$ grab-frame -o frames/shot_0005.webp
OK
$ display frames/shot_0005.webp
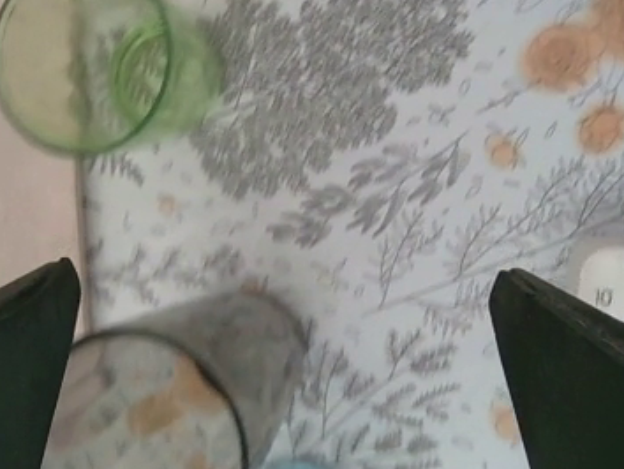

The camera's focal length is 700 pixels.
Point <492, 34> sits 327mm from the camera.
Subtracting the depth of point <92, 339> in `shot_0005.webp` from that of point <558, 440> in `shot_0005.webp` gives -118mm.
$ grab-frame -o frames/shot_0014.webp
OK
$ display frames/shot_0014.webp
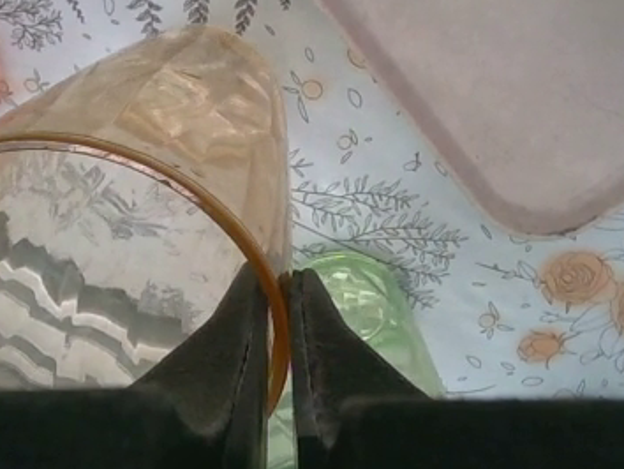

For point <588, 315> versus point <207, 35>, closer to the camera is point <207, 35>.
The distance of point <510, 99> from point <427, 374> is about 132mm.
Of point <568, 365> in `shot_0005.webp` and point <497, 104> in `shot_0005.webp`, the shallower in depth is point <568, 365> in `shot_0005.webp`.
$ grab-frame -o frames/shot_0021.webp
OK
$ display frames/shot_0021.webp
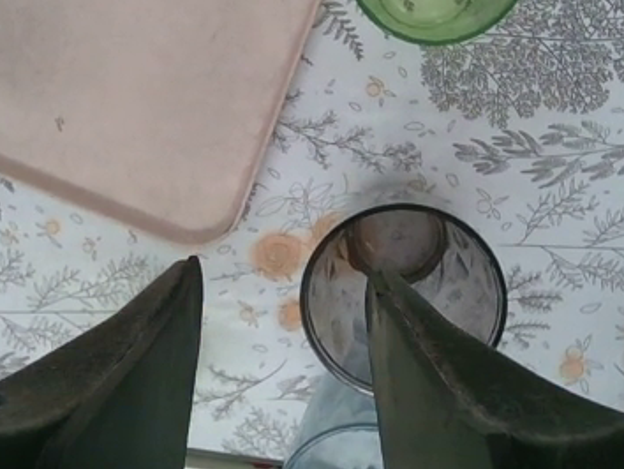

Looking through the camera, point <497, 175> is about 405mm away.
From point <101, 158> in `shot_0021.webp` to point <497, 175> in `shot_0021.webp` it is 240mm.
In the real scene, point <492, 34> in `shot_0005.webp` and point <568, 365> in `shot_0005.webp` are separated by 249mm, point to point.
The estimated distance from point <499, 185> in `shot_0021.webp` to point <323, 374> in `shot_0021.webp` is 159mm.
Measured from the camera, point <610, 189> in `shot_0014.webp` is 292mm away.
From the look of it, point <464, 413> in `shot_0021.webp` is 73mm from the camera.
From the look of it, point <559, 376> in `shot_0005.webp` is 116mm from the camera.
